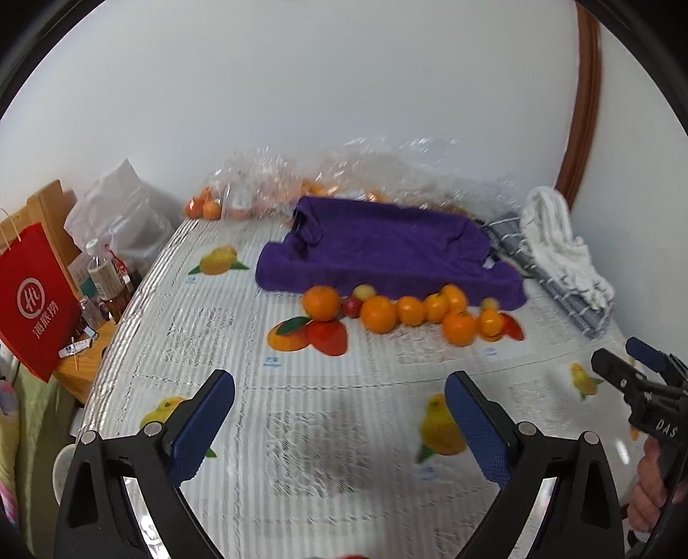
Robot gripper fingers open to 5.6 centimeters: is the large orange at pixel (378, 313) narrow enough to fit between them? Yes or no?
yes
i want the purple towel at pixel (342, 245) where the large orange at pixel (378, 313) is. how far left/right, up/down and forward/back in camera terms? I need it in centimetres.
right: 3.5, down: 9.3, back: 12.0
